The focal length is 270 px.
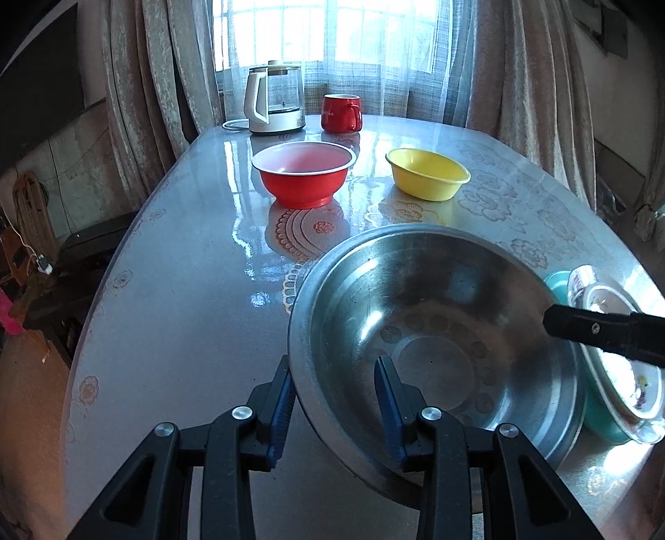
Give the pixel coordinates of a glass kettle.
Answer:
[274,99]

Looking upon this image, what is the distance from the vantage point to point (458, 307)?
0.584 feet

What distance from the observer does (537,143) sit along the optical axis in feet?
2.50

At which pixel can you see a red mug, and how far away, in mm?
[340, 113], 492 mm

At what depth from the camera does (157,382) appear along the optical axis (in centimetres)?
14.0

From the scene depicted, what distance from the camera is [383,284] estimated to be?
175 millimetres

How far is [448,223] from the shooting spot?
0.931 feet

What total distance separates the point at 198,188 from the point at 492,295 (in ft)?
1.26

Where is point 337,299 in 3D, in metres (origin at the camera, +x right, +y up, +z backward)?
(0.003, -0.017, -0.152)

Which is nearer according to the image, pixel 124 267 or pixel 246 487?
pixel 246 487

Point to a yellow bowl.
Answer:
[428, 172]

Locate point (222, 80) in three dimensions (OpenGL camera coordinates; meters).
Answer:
(-0.403, 0.709, -0.732)

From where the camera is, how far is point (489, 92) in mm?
773

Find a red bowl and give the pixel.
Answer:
(304, 172)

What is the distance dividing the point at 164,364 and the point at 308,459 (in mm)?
118

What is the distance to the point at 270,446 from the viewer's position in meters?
0.07

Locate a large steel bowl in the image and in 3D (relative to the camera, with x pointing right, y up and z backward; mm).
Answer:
(423, 318), at (65, -34, -180)

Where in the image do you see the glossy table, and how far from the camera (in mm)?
(185, 315), 182 mm

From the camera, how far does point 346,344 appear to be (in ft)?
0.52

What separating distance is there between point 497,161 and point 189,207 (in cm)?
65.4

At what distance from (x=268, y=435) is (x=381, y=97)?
1.10 meters

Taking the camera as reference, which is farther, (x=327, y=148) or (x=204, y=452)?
(x=327, y=148)

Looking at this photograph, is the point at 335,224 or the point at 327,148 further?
the point at 327,148
